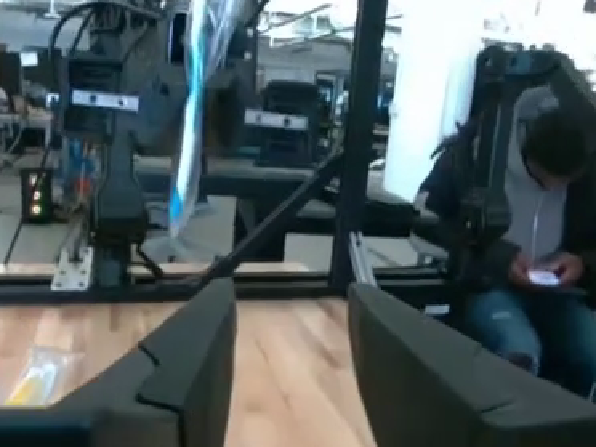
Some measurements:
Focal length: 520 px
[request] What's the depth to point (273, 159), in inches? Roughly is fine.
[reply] Approximately 15 inches.
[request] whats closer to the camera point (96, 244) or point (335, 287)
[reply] Point (96, 244).
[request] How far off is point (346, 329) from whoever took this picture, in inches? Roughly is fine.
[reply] Approximately 28 inches.
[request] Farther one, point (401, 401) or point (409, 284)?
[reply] Point (409, 284).
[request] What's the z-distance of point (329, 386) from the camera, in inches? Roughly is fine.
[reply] Approximately 22 inches.
